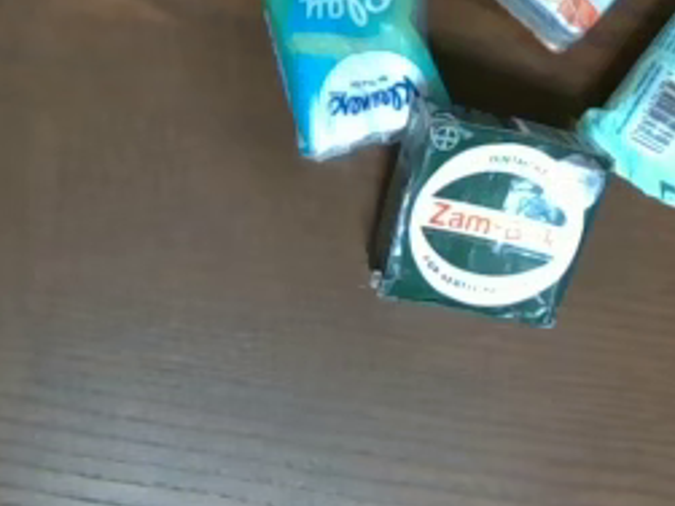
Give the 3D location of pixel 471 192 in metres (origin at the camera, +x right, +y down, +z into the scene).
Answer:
(0.042, -0.019, 0.270)

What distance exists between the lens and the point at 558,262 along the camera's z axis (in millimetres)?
279

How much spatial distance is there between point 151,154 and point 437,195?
0.332 feet

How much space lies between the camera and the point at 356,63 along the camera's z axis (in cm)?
27.2

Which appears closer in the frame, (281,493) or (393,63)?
(393,63)

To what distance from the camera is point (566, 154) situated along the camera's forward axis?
26.8 cm

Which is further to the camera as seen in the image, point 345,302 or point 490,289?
point 345,302

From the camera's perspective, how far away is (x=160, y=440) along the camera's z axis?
0.997 feet

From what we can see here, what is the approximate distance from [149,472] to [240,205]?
9.7 cm

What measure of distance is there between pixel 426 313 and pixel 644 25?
0.133 m

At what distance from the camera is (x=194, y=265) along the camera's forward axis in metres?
0.305

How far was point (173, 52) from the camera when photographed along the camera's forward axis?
30.4cm

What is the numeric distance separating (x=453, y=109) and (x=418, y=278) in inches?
2.15

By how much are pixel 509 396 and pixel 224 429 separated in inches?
4.01

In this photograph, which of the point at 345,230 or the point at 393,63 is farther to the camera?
the point at 345,230

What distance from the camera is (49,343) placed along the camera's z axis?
30.1 centimetres

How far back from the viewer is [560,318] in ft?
1.030

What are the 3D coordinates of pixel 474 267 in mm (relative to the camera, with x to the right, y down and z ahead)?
(44, 5, 279)

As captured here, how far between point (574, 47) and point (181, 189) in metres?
0.150

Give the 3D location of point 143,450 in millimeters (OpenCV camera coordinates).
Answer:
(-66, 68, 304)

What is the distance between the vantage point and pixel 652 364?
0.317 m
